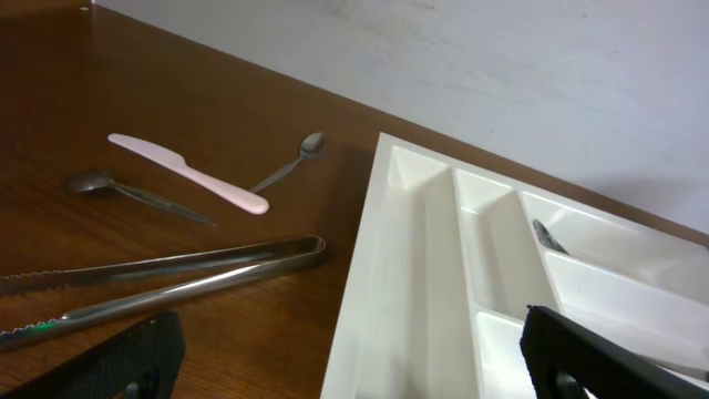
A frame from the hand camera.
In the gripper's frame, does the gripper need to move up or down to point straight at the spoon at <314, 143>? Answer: down
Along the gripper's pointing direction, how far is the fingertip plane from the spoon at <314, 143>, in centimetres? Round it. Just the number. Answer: 38
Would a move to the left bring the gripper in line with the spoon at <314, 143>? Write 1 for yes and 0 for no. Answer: 1
